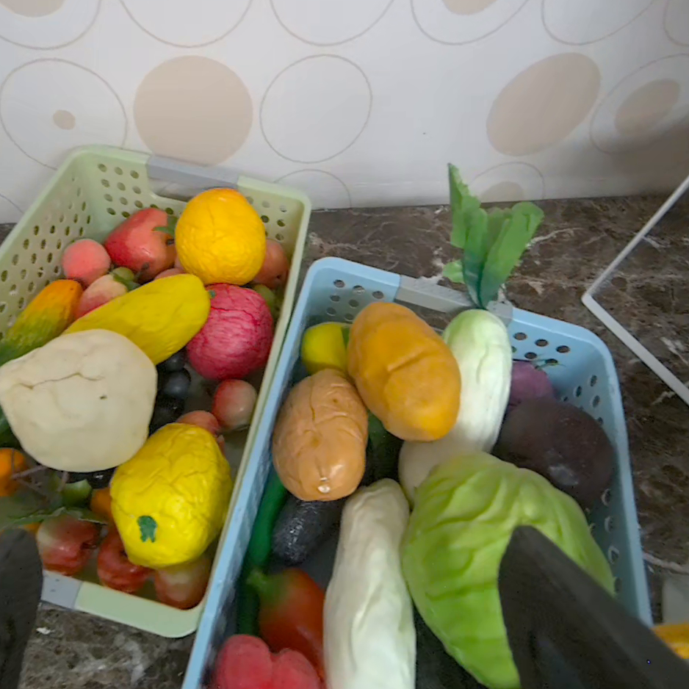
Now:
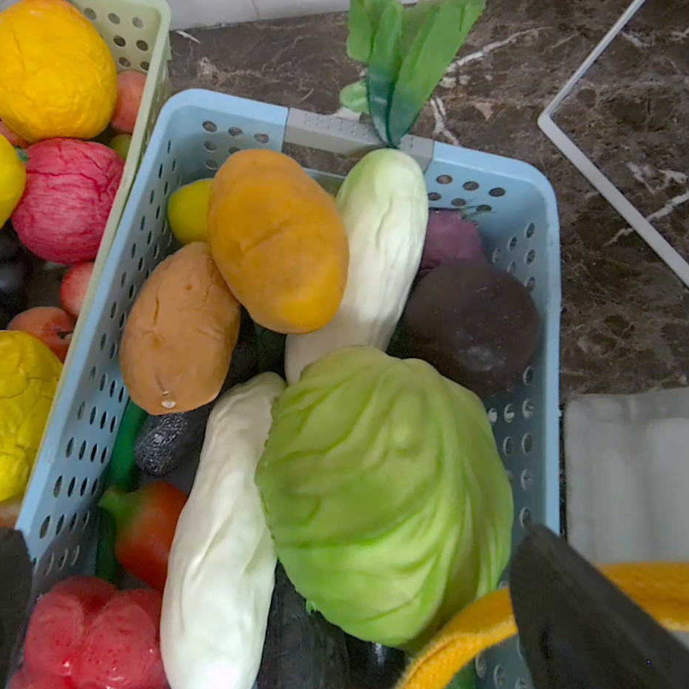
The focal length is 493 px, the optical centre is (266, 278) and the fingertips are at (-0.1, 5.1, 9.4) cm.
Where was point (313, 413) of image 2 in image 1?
[456, 493]
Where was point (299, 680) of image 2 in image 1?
out of view
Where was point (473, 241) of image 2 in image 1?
[546, 387]
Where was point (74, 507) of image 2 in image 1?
[232, 577]
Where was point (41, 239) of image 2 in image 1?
[208, 357]
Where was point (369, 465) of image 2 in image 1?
[507, 528]
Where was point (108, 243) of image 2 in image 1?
[274, 361]
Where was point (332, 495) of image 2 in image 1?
[482, 549]
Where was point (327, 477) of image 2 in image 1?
[477, 535]
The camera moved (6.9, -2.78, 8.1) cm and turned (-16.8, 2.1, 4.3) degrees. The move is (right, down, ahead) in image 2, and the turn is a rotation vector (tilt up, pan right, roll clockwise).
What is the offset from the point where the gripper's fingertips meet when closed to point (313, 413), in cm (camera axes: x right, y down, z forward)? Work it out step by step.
Same point in image 1: (456, 493)
Lens distortion: small
Without the rotation = (456, 493) rotated by (16.8, -2.1, -4.3) degrees = (432, 322)
Shift in x = 432 - 313 = 119 px
Pixels from centre = 432 - 266 = 166 px
Depth = (focal length × move right - pixels from centre × move ahead) / shift = (493 × 6.9 - 166 × 8.1) / 119 = (3401.7 - 1344.6) / 119 = 2057.1 / 119 = 17.3 cm
Right of the camera ≈ 1.6 cm
Down from the camera ≈ 4.4 cm
From the fingertips = (right, down, depth) - fingertips = (1.6, 4.4, 17.3) - (-0.1, 5.1, 9.4) = (1.7, -0.7, 7.9) cm
Is that point where the fingertips would close? no
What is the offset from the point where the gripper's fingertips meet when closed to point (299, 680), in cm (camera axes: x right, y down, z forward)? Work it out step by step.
Same point in image 1: out of view, so can't triangulate
Estimated depth ≈ 18.8 cm
Right of the camera ≈ 1.3 cm
Down from the camera ≈ 14.4 cm
From the fingertips = (right, down, depth) - fingertips = (1.3, 14.4, 18.8) - (-0.1, 5.1, 9.4) = (1.4, 9.3, 9.4) cm
Is that point where the fingertips would close? no
